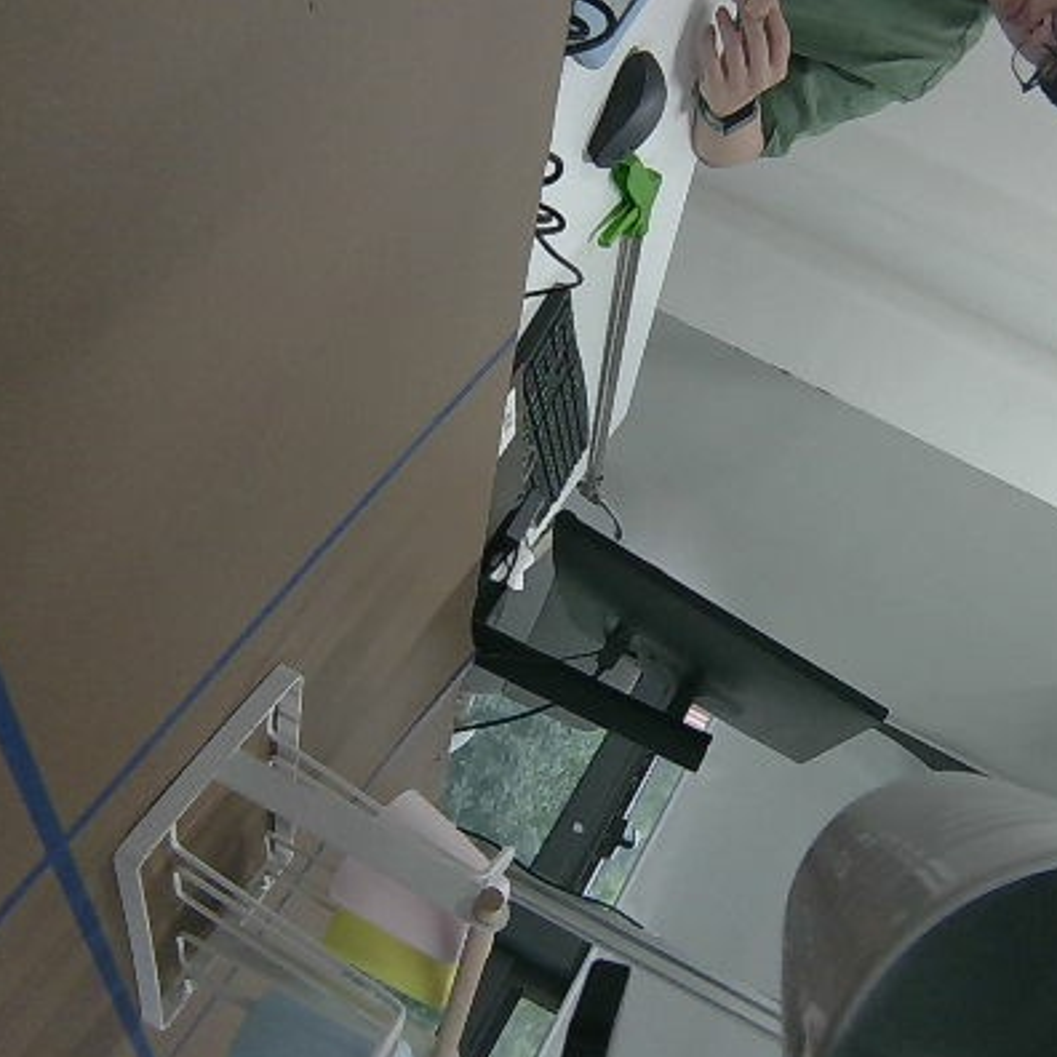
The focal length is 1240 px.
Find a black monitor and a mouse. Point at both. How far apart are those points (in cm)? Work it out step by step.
Black monitor: at (636, 612), depth ≈ 112.8 cm
Mouse: at (636, 100), depth ≈ 107.9 cm
Difference across the image ≈ 45.1 cm
Depth difference = 112.8 − 107.9 = 4.9 cm
Straight-line distance = √(difference across the image² + depth difference²) = √(45.1² + 4.9²) = 45.4 cm
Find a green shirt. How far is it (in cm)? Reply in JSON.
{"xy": [884, 6], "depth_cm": 140.6}
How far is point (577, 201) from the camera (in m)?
1.139
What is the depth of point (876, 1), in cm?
139.9
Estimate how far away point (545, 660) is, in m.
1.245
